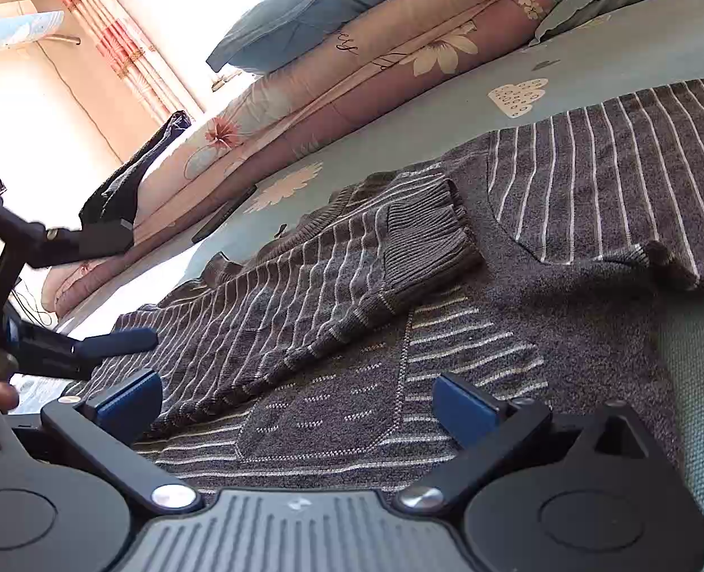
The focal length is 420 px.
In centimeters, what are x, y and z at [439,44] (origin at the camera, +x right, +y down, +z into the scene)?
(17.4, -43.8, 67.3)

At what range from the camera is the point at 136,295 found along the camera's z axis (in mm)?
658

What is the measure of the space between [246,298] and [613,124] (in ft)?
1.03

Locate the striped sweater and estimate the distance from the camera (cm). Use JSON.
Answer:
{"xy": [456, 353], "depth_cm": 16.8}

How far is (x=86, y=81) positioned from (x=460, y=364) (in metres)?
3.08

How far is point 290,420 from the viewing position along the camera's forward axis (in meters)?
0.19

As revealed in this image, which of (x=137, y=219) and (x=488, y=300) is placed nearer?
(x=488, y=300)

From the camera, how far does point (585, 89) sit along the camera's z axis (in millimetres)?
307

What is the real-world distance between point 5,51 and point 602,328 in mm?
3077

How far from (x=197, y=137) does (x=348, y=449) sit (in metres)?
0.86

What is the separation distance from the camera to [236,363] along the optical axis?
0.27 meters

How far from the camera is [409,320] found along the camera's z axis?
204 mm

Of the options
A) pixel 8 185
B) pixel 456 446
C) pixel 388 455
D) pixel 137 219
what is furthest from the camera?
pixel 8 185

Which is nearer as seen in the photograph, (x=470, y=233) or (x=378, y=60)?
(x=470, y=233)

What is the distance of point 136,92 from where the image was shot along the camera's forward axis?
223.1 centimetres

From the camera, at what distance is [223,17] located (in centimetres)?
212.2

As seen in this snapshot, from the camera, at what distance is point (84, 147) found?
84.05 inches

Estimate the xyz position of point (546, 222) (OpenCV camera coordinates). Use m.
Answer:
(0.102, -0.032, 0.202)
